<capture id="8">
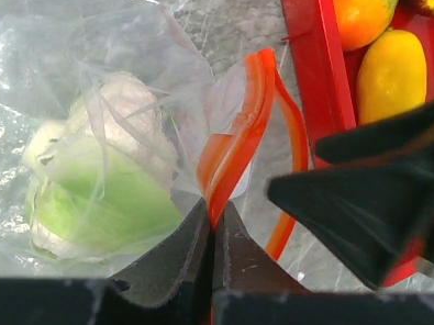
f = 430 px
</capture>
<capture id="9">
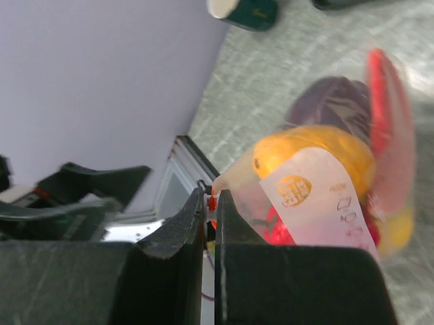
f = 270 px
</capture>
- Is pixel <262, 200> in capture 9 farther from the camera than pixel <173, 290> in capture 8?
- Yes
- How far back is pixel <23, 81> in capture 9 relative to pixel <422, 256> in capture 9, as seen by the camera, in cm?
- 16.0 cm
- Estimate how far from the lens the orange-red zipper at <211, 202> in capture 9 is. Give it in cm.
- 14.3 cm
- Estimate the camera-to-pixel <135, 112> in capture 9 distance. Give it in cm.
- 64.3 cm
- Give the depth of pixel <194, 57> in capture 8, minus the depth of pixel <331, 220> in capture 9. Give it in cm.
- 19.0 cm
